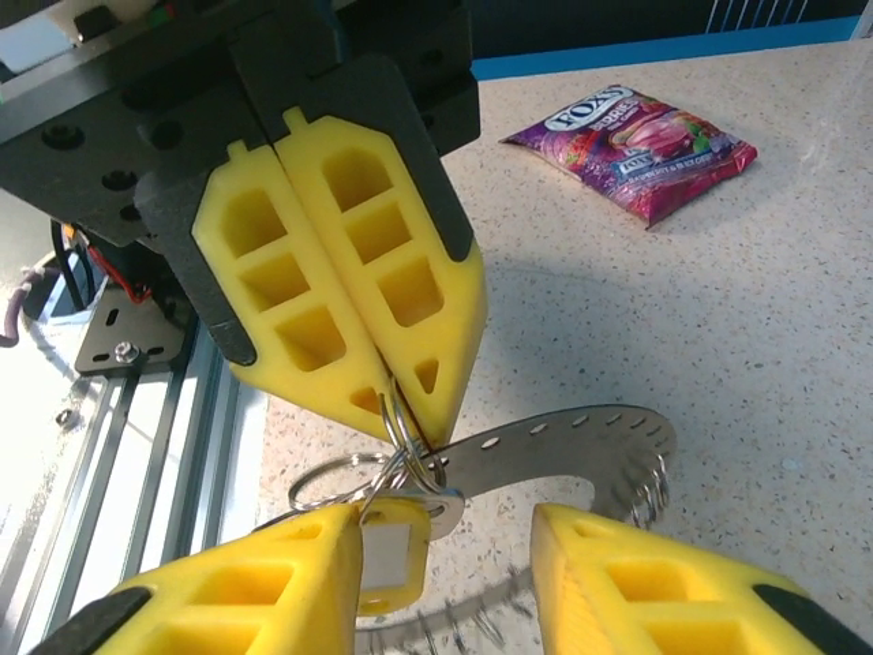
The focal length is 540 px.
Input: in the image, relative to the yellow key tag @ x=396, y=528, is the candy bag @ x=641, y=150 left or right?
Output: right
Input: Compared to the candy bag @ x=641, y=150, which way vertically is the yellow key tag @ x=396, y=528 in the image, down or up?
Output: down
Input: If the candy bag @ x=641, y=150 is the reference, is the yellow key tag @ x=396, y=528 farther from the camera or closer?
Output: closer
